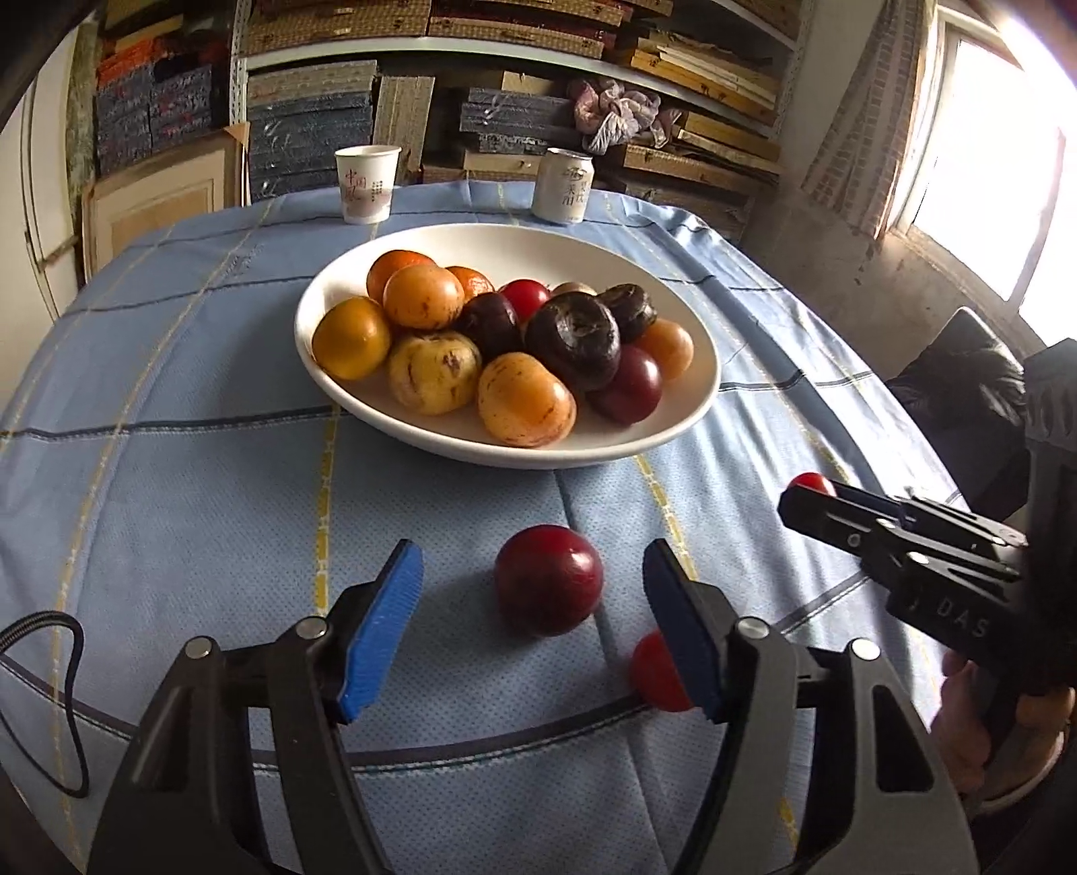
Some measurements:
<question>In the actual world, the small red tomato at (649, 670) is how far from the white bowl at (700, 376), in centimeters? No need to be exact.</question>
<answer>about 16 centimeters</answer>
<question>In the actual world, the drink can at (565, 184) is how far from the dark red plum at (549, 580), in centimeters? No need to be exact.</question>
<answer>about 43 centimeters</answer>
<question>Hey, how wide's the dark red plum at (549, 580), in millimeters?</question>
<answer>about 36 millimeters</answer>
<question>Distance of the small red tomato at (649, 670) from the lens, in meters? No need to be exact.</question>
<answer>about 0.12 meters</answer>
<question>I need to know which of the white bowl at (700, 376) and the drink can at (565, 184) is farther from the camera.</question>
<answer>the drink can</answer>
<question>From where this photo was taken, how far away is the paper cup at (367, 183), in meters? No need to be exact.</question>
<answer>about 0.34 meters</answer>
